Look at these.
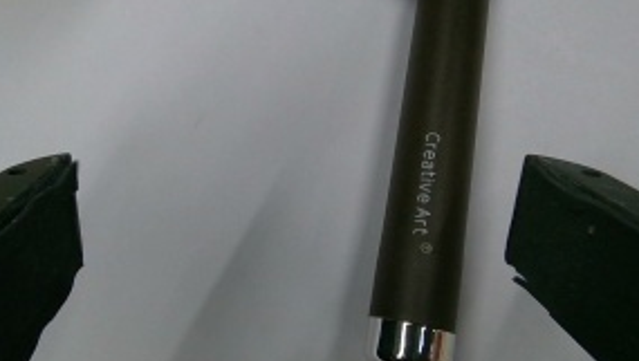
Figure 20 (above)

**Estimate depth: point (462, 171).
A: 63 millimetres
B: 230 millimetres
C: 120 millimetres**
C

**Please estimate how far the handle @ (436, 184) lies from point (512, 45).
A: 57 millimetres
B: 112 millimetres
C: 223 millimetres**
A

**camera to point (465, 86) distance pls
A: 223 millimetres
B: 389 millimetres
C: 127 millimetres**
C

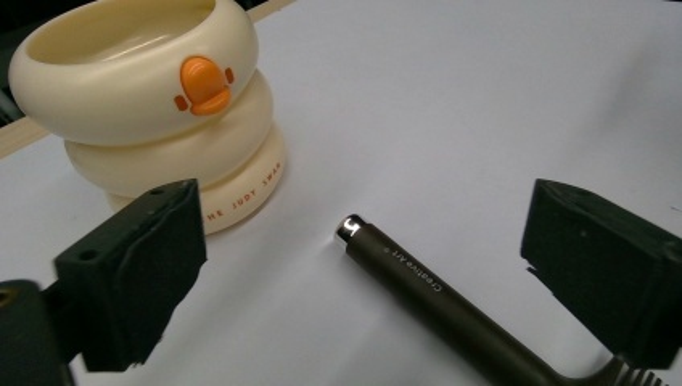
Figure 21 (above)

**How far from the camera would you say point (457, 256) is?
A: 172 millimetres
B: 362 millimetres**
A

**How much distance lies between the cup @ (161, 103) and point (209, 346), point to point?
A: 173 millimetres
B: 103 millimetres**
B

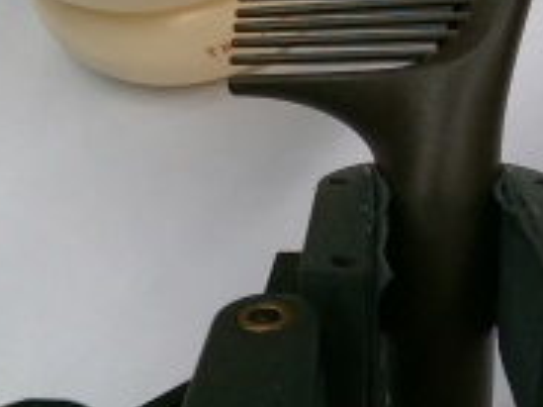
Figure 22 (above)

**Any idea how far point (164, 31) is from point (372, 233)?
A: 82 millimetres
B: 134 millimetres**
B

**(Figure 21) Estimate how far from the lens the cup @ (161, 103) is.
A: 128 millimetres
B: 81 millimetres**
A

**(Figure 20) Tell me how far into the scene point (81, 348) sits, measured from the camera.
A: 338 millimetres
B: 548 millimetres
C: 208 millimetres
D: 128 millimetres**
D

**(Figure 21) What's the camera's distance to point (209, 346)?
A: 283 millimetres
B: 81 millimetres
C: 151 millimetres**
C

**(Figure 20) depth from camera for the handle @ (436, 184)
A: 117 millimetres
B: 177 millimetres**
A

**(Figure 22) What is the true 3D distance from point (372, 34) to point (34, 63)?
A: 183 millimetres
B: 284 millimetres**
A

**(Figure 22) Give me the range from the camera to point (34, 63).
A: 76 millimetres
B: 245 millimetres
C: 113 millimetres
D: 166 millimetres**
B

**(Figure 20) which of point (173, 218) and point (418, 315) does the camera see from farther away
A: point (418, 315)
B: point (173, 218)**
B

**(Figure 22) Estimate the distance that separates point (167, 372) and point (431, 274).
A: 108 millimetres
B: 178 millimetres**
A

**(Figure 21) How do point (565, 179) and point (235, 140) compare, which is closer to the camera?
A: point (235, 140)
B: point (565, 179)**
A

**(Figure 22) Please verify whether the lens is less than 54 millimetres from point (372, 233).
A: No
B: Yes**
A

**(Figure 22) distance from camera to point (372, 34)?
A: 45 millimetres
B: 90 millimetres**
B

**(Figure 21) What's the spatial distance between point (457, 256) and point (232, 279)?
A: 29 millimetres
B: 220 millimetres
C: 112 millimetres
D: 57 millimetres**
C

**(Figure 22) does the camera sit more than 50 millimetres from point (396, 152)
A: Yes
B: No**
A

